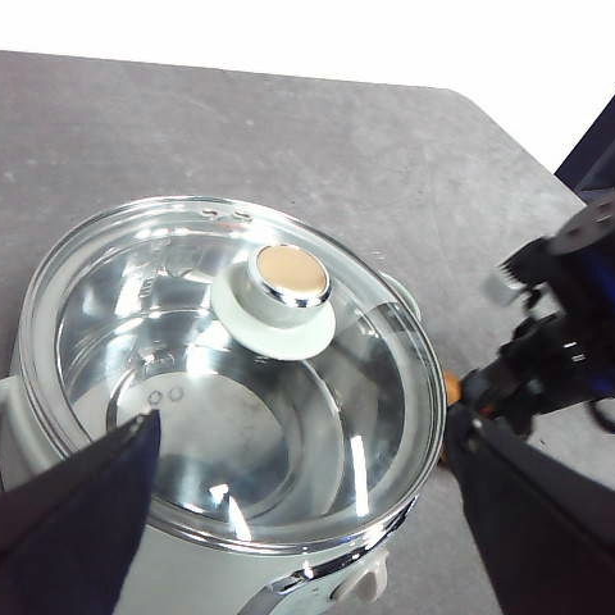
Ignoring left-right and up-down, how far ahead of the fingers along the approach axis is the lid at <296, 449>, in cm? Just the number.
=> 24.1
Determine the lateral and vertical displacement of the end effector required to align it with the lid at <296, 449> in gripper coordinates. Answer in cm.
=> left: 0.5, then down: 16.9
